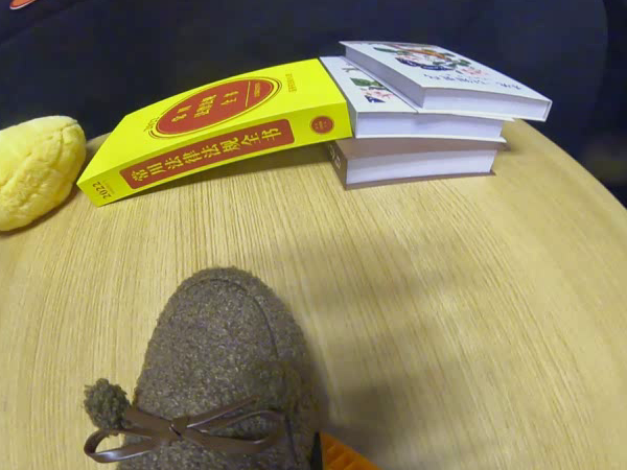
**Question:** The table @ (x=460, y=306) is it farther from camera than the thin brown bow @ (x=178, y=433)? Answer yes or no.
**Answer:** yes

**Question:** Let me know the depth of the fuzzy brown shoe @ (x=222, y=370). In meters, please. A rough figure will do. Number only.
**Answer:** 0.12

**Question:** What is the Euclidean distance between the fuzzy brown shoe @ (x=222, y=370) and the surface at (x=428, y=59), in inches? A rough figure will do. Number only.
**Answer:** 16

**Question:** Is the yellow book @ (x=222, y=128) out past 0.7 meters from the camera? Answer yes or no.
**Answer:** no

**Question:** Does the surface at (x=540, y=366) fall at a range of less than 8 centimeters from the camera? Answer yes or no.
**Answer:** no

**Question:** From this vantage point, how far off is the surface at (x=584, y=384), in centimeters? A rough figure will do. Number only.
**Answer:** 15

